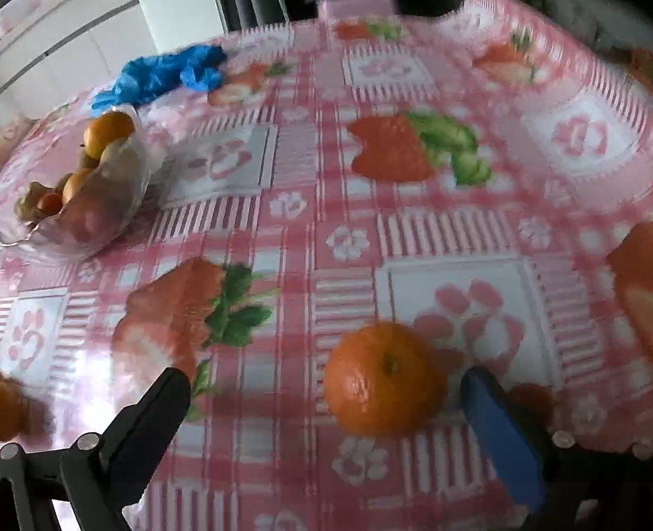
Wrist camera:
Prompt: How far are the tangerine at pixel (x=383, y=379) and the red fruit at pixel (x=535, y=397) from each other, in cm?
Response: It's about 7.0 cm.

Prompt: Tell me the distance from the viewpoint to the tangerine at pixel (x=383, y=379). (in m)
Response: Looks like 0.086 m.

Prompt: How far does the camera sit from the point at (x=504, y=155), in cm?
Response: Approximately 17.5 cm.

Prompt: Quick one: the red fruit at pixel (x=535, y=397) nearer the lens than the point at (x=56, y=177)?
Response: Yes

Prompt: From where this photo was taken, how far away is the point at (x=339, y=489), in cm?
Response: It's roughly 9.4 cm from the lens.

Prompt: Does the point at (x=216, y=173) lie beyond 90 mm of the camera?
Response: Yes

